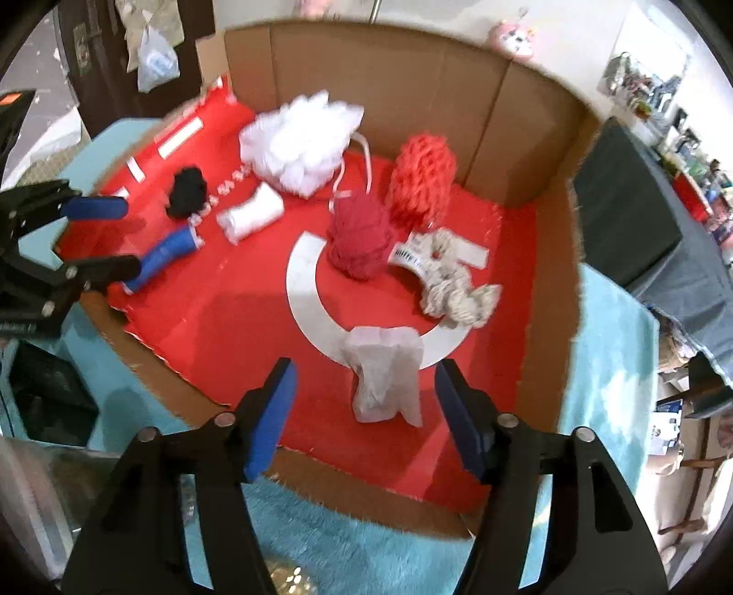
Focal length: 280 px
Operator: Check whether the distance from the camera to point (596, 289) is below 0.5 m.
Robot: yes
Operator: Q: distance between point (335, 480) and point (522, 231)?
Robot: 22.7 cm
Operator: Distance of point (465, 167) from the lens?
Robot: 22.5 cm
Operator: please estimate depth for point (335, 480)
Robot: 11.6 cm
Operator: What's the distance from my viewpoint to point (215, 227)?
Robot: 20.8 cm
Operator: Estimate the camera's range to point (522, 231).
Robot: 21.0 cm
